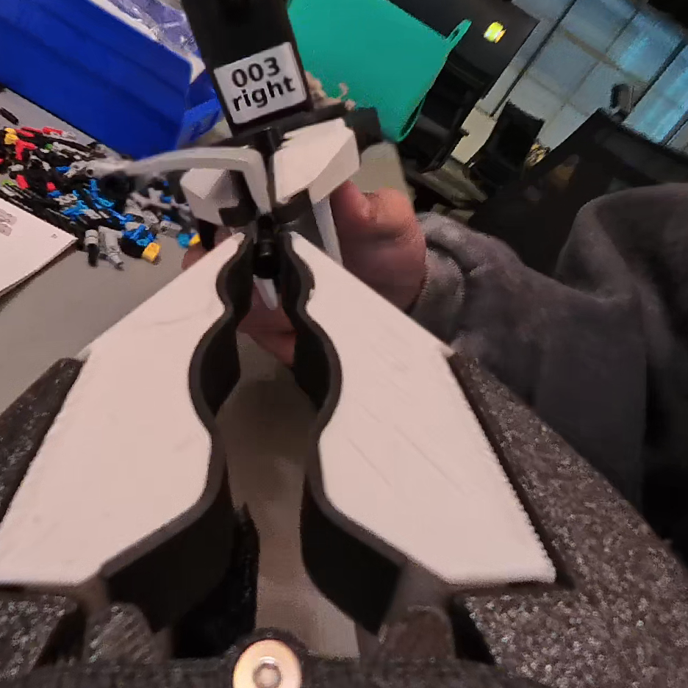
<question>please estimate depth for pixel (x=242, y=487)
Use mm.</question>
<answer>About 278 millimetres.</answer>
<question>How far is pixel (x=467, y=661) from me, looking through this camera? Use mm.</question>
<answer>About 66 millimetres.</answer>
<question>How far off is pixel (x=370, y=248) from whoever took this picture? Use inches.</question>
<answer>About 11.1 inches.</answer>
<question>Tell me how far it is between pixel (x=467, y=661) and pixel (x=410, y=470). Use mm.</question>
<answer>About 21 millimetres.</answer>
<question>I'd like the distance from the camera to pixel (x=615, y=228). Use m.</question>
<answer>About 0.450 metres.</answer>
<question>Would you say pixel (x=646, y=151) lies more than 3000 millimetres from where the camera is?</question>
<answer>Nope.</answer>
